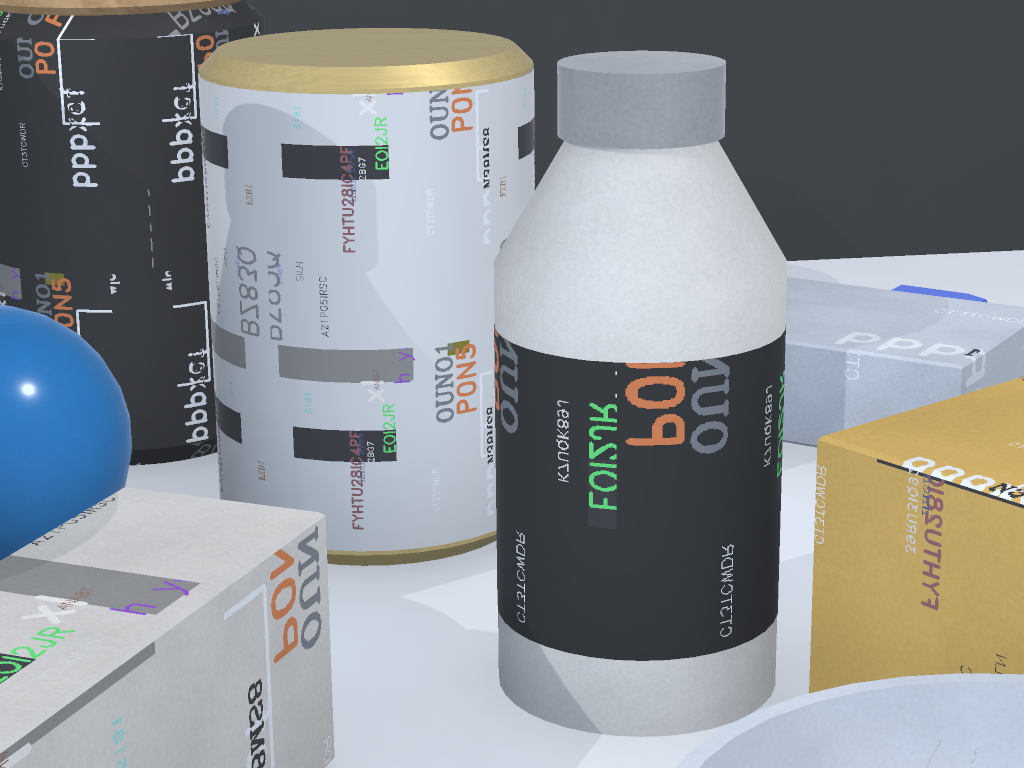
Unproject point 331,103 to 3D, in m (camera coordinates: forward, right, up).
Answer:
(0.432, -0.037, 0.058)

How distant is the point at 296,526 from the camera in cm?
35.4

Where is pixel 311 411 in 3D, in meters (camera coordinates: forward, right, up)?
(0.453, -0.043, -0.006)

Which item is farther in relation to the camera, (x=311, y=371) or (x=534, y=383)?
(x=311, y=371)

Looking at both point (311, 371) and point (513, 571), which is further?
point (311, 371)

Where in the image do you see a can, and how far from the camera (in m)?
(363, 276), 0.442 m

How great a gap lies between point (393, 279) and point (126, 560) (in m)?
0.12

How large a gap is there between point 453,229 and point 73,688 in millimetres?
177

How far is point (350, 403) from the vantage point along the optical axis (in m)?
0.45

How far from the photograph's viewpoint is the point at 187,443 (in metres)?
0.53

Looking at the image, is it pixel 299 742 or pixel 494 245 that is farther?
pixel 494 245

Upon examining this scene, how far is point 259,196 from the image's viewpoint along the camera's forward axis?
44.4 cm

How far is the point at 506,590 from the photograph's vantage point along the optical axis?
39.3 centimetres

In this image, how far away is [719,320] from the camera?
36.3 cm

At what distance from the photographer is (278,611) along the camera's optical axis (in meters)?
0.35

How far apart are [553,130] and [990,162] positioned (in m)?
0.22

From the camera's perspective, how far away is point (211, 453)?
54.1cm

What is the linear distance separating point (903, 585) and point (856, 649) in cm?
1.8
